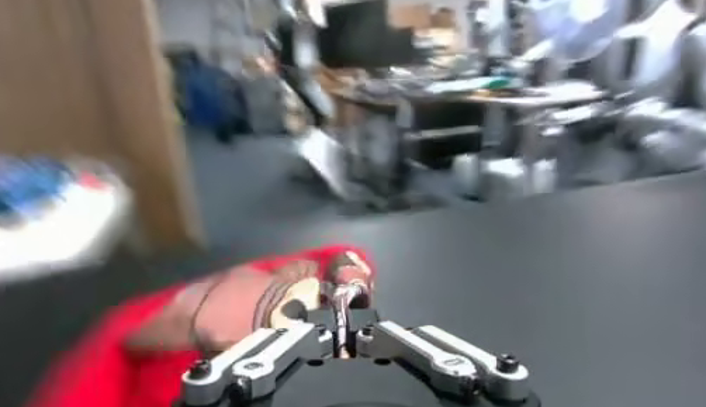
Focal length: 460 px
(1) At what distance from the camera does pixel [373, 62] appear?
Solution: about 2227 millimeters
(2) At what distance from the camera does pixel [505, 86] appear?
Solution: about 1799 millimeters
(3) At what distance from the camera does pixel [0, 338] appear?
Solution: about 540 millimeters
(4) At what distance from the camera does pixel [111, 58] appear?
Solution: about 1239 millimeters
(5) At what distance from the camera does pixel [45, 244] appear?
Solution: about 765 millimeters
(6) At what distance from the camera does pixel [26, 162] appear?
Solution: about 1187 millimeters
